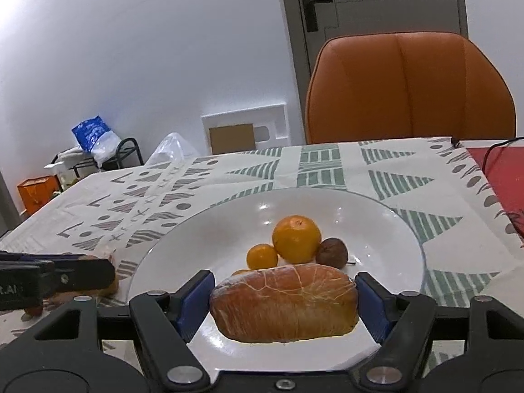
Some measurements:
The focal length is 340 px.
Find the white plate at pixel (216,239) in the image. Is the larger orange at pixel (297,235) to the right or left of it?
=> right
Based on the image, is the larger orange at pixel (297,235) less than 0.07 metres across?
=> yes
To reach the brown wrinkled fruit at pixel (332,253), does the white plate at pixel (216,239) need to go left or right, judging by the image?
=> right
